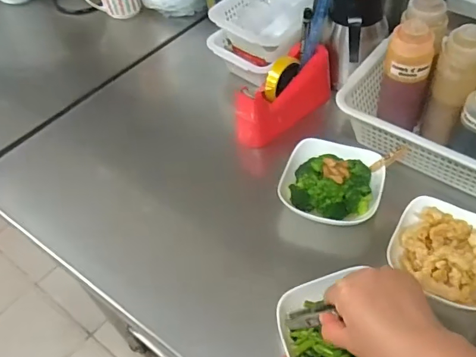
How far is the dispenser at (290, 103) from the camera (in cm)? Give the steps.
Endpoints: (235, 130), (330, 75)
Real span ≈ 19.4 cm
Span in the image = √((330 − 235)² + (130 − 75)²) = 110 px
Focal length ≈ 440 px
Depth = focal length × real span / span in the image = 440 × 19.4 / 110 = 77.6 cm
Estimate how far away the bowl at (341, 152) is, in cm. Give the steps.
Endpoints: (282, 173), (381, 194)
Real span ≈ 15.6 cm
Span in the image = √((381 − 282)² + (194 − 173)²) = 101 px
Depth = focal length × real span / span in the image = 440 × 15.6 / 101 = 68.0 cm
